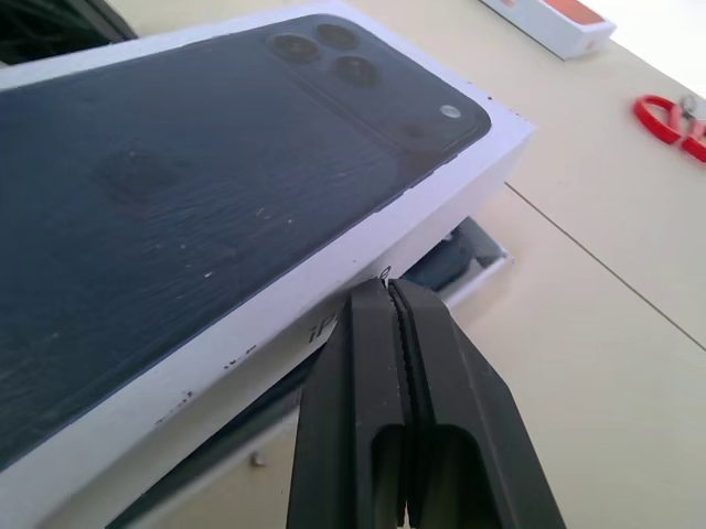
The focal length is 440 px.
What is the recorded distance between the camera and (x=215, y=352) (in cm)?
7.5

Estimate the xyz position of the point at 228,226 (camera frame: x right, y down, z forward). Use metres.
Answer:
(-0.025, -0.008, 0.091)

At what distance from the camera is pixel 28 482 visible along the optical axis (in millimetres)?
61

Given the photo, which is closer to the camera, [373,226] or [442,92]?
[373,226]

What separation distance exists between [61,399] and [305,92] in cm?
9.9

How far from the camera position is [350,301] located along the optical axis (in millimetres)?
84

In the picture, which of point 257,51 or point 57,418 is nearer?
point 57,418

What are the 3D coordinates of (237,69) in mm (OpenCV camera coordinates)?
(-32, -57, 128)

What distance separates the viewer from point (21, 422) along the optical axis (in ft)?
0.21

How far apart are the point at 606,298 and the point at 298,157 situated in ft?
0.60

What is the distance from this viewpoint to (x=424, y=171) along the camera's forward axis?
115mm

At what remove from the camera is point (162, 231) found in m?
0.09

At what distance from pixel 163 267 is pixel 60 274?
0.057 ft

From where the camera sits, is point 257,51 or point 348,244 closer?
point 348,244

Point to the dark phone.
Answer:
[447, 255]

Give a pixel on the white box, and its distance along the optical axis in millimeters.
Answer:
[492, 261], 195 millimeters

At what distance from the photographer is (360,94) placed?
134 mm

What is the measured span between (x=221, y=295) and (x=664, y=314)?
0.772 ft

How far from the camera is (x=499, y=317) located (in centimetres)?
18.3
